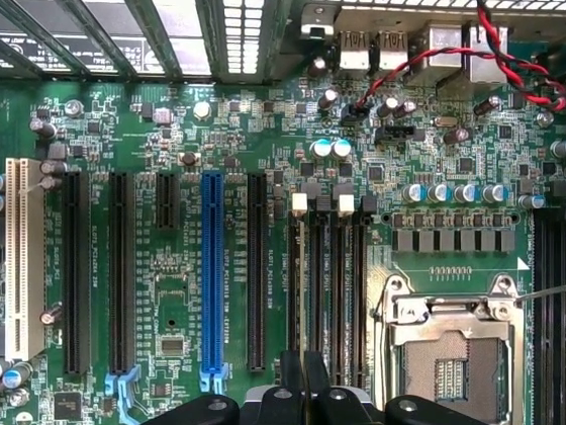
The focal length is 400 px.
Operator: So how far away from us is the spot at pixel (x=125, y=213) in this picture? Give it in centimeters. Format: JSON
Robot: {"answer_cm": 18.2}
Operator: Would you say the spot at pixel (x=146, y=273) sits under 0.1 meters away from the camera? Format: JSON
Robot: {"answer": false}
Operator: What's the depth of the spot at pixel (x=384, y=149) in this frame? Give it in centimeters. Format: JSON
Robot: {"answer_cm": 19.6}
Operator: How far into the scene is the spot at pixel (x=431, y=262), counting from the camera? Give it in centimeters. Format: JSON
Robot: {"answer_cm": 19.8}
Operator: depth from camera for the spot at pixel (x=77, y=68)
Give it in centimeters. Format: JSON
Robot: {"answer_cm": 17.1}
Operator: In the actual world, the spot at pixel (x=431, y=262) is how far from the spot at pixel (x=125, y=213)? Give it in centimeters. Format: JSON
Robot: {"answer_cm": 14.9}
